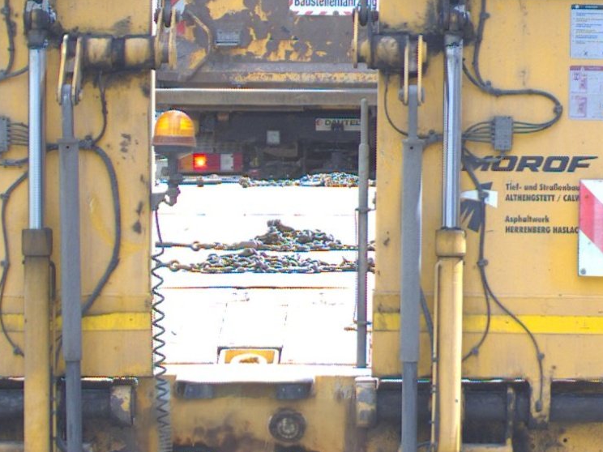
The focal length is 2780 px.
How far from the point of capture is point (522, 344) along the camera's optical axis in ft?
27.0

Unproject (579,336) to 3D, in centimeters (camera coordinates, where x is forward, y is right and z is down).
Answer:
(820, 82, 32)

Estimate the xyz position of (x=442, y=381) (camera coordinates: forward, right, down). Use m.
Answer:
(8.22, 0.42, 0.46)

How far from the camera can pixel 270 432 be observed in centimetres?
846

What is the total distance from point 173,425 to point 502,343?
1007 millimetres

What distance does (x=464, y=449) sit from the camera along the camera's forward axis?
26.7 ft

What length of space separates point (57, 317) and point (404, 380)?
1040mm

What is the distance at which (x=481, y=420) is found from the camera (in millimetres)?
8216

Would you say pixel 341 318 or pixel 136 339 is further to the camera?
pixel 341 318

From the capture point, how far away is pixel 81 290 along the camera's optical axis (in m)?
8.25

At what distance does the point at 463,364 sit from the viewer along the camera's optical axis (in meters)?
8.17

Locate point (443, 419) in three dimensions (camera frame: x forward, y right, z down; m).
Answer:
(8.28, 0.42, 0.57)

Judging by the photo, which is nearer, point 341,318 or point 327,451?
point 327,451

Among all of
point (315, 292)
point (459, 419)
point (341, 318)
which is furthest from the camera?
point (315, 292)

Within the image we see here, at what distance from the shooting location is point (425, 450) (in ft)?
26.8

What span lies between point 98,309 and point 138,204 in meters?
0.33

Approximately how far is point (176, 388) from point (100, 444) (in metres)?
0.28

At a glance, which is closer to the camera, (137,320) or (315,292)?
(137,320)

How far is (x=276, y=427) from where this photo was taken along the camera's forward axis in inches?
337

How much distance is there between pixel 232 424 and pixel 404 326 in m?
0.62

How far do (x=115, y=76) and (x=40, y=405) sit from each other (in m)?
0.99

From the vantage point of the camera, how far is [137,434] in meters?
8.28

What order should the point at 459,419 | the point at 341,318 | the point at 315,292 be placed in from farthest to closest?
the point at 315,292 > the point at 341,318 > the point at 459,419
